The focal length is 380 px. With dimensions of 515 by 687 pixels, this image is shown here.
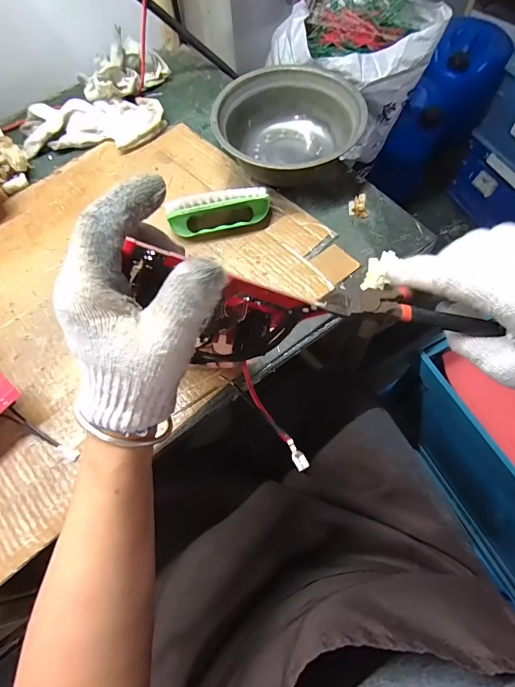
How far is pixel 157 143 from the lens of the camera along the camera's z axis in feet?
1.802

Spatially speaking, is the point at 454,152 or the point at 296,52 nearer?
the point at 296,52

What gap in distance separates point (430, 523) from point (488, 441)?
0.527 ft

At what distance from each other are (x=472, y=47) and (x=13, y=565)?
1769mm

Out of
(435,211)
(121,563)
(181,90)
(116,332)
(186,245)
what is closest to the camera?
(116,332)

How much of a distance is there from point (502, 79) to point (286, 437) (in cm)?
135.9

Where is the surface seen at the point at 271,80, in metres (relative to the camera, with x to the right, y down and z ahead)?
(0.019, -0.353, 0.506)

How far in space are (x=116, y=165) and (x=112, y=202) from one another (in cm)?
40.7

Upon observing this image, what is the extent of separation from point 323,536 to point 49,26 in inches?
33.18

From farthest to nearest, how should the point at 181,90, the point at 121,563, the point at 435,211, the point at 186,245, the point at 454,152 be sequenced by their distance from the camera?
1. the point at 435,211
2. the point at 454,152
3. the point at 181,90
4. the point at 186,245
5. the point at 121,563

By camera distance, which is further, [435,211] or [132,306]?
[435,211]

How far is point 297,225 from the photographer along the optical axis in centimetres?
47.3

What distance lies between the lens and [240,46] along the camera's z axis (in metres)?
1.181

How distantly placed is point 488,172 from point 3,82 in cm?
138.4

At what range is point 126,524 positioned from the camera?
0.233 m

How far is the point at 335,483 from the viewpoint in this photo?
1.613ft

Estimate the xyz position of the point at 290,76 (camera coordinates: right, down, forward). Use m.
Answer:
(0.044, -0.357, 0.504)

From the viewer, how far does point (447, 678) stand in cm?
21.0

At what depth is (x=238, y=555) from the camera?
0.421 meters

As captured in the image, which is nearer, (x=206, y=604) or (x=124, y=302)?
(x=124, y=302)

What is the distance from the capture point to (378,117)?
2.871 feet

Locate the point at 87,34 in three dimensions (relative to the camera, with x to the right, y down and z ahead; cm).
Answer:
(-28.5, -51.7, 63.2)

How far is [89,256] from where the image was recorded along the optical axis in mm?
191
